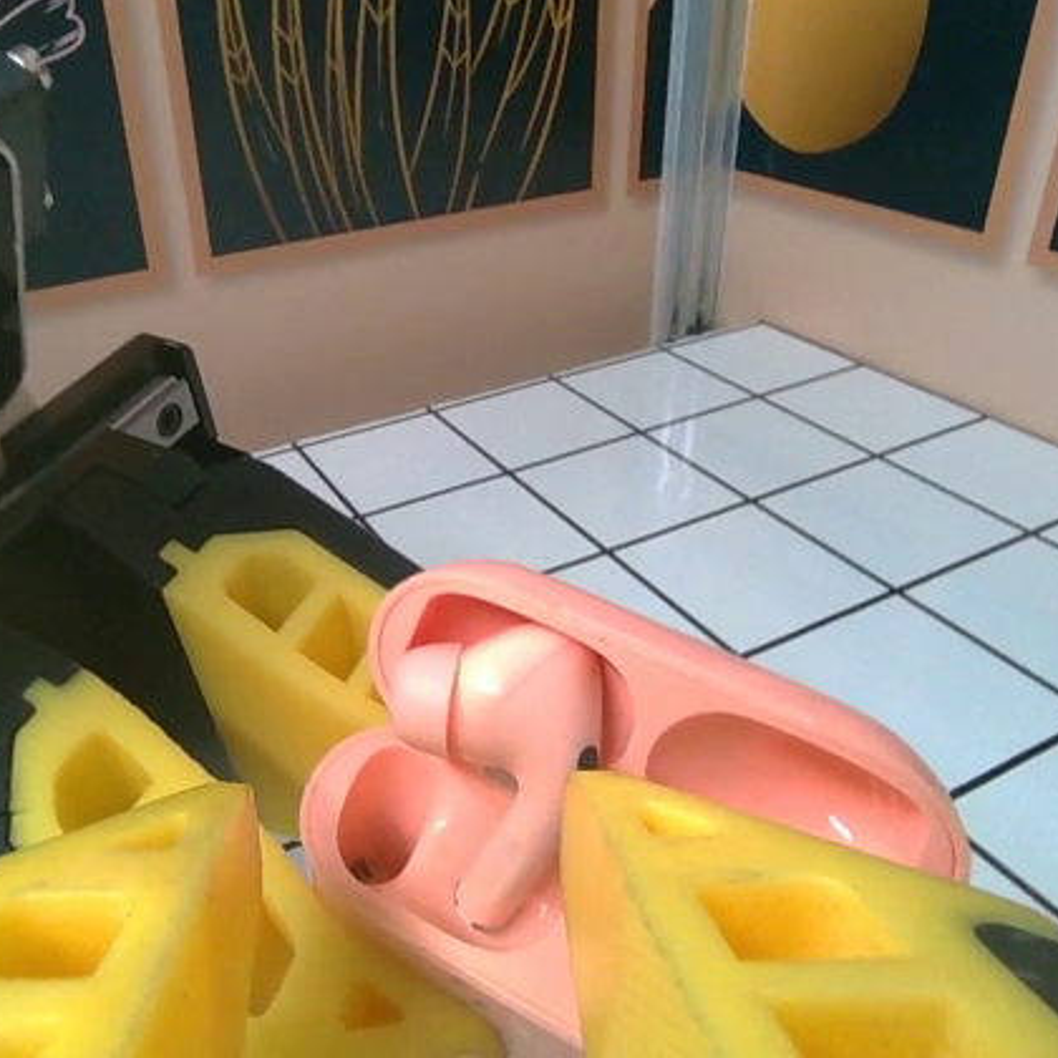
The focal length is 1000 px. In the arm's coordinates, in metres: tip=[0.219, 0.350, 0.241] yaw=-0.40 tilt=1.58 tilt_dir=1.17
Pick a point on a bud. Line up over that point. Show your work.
Bud: at (507, 719)
Where the gripper would land: (412, 943)
Gap right in the picture ≈ 0.010 m
Gap up in the picture ≈ 0.010 m
Picture right, in the arm's axes = (cos(yaw), sin(yaw)) = (cos(-0.40), sin(-0.40)) = (0.921, -0.389)
Picture up, in the arm's axes = (-sin(yaw), cos(yaw)) = (0.389, 0.921)
Move = gap right × picture right + gap up × picture up = 0.010 × (0.921, -0.389) + 0.010 × (0.389, 0.921) = (0.013, 0.005) m
Goal = tip + move = (0.219, 0.350) + (0.013, 0.005) = (0.232, 0.355) m
Length of the move = √(0.013² + 0.005²) = 0.014 m
Lined up before the move (within 0.02 m)? 0.014 < 0.02, so yes
